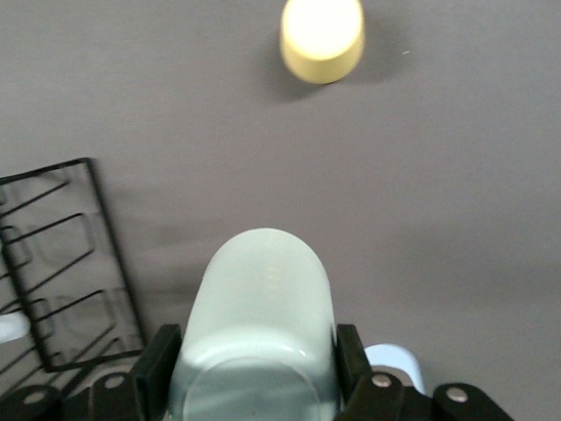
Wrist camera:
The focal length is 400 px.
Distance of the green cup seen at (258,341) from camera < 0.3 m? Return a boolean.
true

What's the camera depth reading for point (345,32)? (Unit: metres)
0.293 m

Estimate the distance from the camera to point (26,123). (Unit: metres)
0.408 m

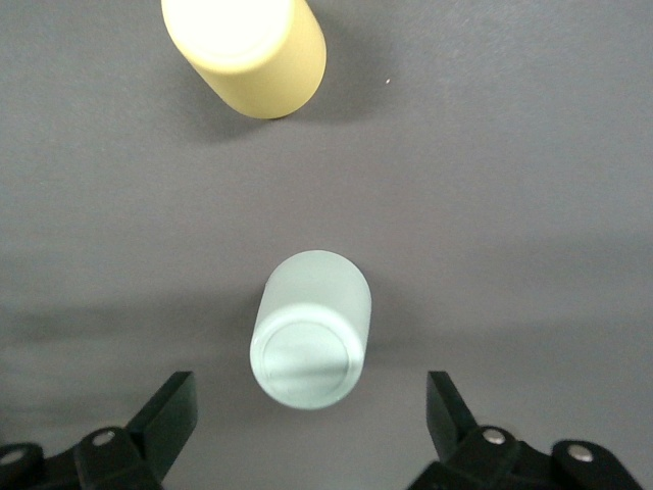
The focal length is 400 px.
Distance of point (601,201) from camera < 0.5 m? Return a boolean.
true

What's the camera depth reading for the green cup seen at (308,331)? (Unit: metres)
0.189 m

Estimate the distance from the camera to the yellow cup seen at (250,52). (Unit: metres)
0.167 m

